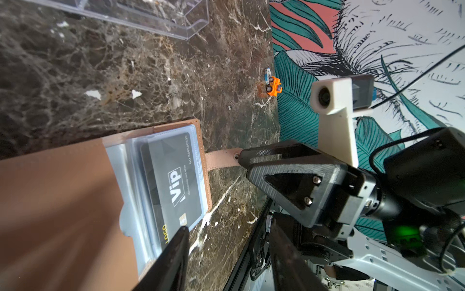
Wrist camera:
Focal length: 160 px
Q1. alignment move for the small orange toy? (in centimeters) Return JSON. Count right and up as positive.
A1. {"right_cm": 11.7, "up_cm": 1.2}

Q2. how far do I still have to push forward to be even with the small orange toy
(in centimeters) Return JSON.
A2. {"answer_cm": 37.0}

